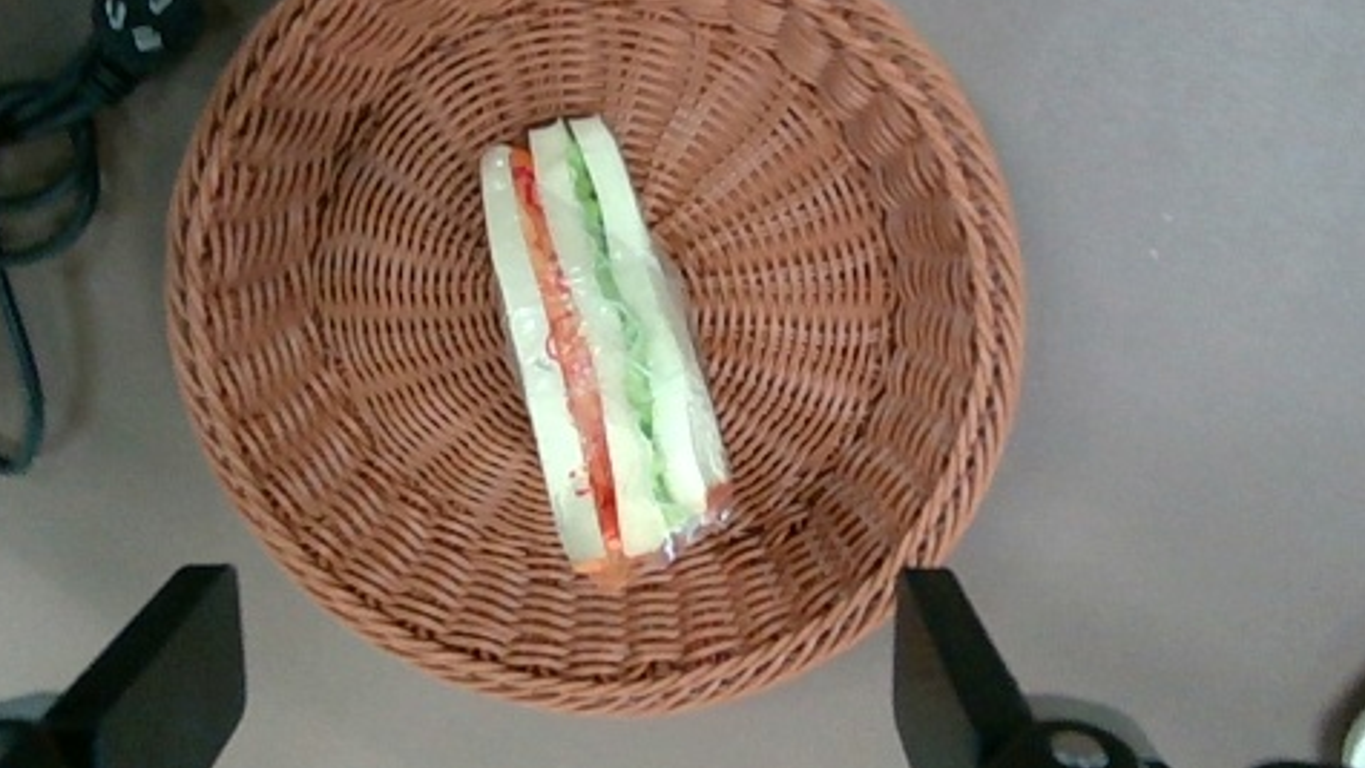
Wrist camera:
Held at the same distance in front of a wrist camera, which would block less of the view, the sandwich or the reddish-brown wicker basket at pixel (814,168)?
The sandwich
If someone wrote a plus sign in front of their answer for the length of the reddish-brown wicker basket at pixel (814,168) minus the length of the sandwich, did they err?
No
